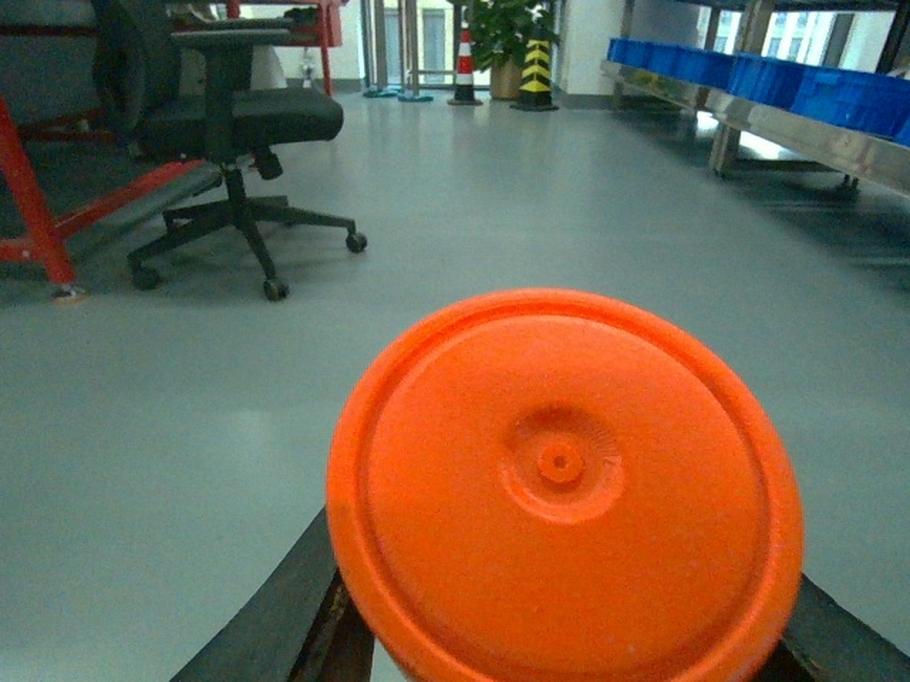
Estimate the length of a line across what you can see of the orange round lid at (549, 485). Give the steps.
Actual size ≈ 5.3 cm
Edges: (327, 485), (795, 485)
Size in the image = 795 - 327 = 468 px
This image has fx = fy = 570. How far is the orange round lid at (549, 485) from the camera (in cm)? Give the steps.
Distance = focal length · actual size / size in the image = 570 · 5.3 / 468 = 6.5 cm
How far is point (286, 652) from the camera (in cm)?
6.2
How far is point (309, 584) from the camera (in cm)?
6.8
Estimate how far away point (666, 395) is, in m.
0.064
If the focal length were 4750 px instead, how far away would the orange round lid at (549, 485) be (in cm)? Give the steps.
Distance = focal length · actual size / size in the image = 4750 · 5.3 / 468 = 53.8 cm
